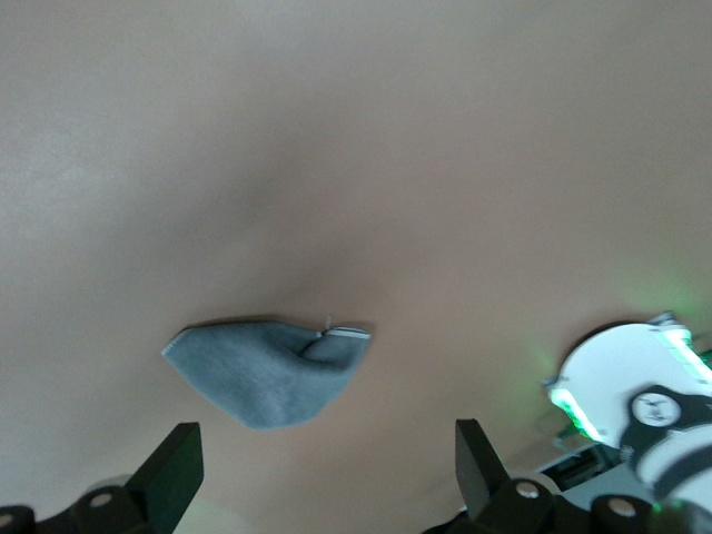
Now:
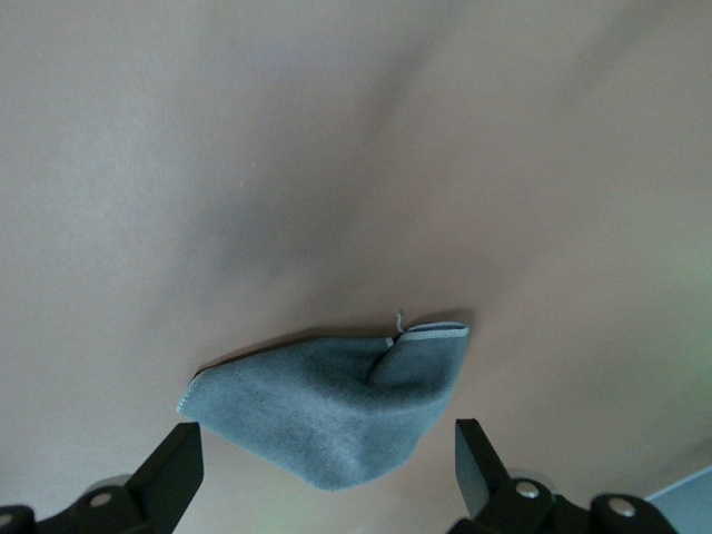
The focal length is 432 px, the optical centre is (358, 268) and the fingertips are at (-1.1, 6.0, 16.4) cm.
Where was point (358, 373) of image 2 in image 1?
[296, 349]
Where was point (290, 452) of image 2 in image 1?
[235, 397]
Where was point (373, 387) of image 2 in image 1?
[304, 359]
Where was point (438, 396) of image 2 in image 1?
[343, 374]
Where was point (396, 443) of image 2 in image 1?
[309, 403]
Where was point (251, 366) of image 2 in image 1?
[226, 330]
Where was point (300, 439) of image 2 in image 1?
[244, 389]
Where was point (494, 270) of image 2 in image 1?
[392, 302]
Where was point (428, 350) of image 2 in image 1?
[343, 343]
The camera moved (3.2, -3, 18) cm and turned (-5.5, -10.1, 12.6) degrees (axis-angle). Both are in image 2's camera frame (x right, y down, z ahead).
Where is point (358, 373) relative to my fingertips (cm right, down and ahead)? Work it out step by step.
In image 1: (296, 349)
Lens distortion: small
Corrected for the turn = (296, 349) rotated by (5.5, 10.1, -12.6) degrees = (387, 310)
Parallax in y = 310 - 373 = -63 px
Pixels from centre = 310 - 268 = 42 px
Depth = (focal length × move down - pixels from centre × move ahead) / parallax = (432 × (-3) - 42 × 18) / (-63) = (-1296 - 756) / (-63) = -2052 / (-63) = 32.6 cm
Right of the camera = (x - centre x) × depth / focal length = (358 - 358) × 32.6 / 432 = 0.0 cm
Down from the camera = (y - centre y) × depth / focal length = (373 - 268) × 32.6 / 432 = 7.9 cm
From the fingertips = (right, down, depth) - fingertips = (0.0, 7.9, 32.6) - (-1.1, 6.0, 16.4) = (1.1, 1.9, 16.2) cm
Between the fingers? no
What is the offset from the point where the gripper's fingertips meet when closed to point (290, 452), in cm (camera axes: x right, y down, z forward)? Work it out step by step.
In image 1: (235, 397)
Lens distortion: small
Corrected for the turn = (235, 397) rotated by (5.5, 10.1, -12.6) degrees = (340, 364)
Parallax in y = 364 - 452 = -88 px
Pixels from centre = 364 - 268 = 96 px
Depth = (focal length × move down - pixels from centre × move ahead) / parallax = (432 × (-3) - 96 × 18) / (-88) = (-1296 - 1728) / (-88) = -3024 / (-88) = 34.4 cm
Right of the camera = (x - centre x) × depth / focal length = (290 - 358) × 34.4 / 432 = -5.4 cm
Down from the camera = (y - centre y) × depth / focal length = (452 - 268) × 34.4 / 432 = 14.7 cm
From the fingertips = (right, down, depth) - fingertips = (-5.4, 14.7, 34.4) - (-1.1, 6.0, 16.4) = (-4.3, 8.7, 18.0) cm
Between the fingers? no
